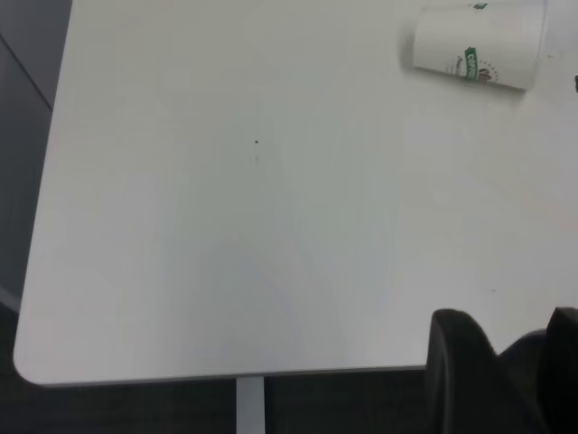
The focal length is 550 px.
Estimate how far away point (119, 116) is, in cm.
58.7
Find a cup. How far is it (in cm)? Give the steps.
Location: (478, 44)
Edge pixels: (414, 39), (542, 45)
Size in the image = √((542 − 414)² + (45 − 39)²) = 128 px
True size ≈ 11.8 cm
Depth = focal length × true size / size in the image = 550 × 11.8 / 128 = 50.7 cm
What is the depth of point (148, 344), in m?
0.48
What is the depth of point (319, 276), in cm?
50.0
